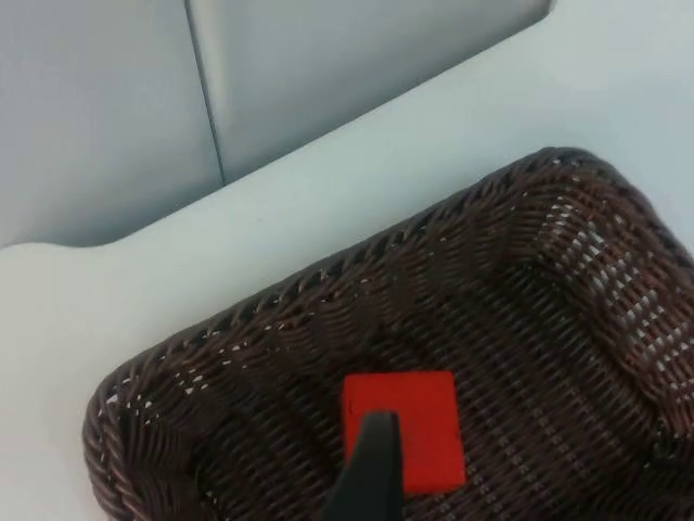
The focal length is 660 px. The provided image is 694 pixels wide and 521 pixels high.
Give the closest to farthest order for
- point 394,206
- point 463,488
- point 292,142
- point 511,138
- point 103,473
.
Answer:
point 103,473, point 463,488, point 394,206, point 511,138, point 292,142

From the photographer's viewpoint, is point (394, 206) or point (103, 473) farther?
point (394, 206)

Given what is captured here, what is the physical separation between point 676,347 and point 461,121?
0.630 feet

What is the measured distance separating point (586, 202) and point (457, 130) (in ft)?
0.372

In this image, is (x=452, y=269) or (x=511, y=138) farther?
(x=511, y=138)

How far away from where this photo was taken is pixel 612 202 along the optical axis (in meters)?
0.348

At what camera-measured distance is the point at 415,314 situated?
371mm

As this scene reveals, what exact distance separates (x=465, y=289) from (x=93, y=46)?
226 millimetres

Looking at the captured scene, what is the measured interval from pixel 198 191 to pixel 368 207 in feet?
0.403

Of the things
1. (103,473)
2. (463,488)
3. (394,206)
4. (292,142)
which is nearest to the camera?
(103,473)

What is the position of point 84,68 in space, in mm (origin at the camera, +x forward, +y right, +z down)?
(309, -123, -94)

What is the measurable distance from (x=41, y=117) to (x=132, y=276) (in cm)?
10.0

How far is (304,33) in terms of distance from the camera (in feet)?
1.261

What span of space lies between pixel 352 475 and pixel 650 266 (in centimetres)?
29.5

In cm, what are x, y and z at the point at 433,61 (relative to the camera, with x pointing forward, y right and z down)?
(49.9, 6.1, -15.7)

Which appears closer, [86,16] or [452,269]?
[86,16]

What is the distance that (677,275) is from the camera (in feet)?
1.100

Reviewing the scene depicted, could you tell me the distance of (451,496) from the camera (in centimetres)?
33.4

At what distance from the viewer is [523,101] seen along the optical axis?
44.8 cm

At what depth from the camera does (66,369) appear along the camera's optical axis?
0.360 meters

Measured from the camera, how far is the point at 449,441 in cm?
29.1

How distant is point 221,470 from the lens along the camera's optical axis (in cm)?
33.1

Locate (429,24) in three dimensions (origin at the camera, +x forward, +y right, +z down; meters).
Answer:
(0.458, 0.054, -0.169)
